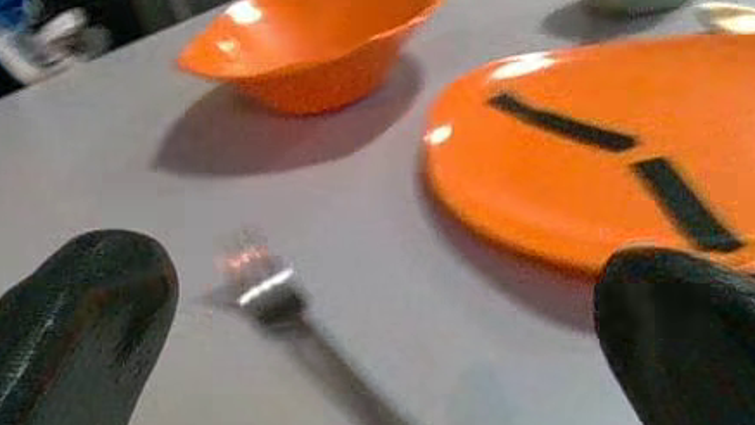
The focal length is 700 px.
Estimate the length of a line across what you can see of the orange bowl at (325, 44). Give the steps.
Physical span ~ 15.4 cm
Edges: (180, 67), (411, 31)
Span in pixels = sqrt((411 - 180)**2 + (67 - 31)**2) = 234 px
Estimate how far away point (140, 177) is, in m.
0.472
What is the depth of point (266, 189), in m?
0.413
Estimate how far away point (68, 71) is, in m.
0.739
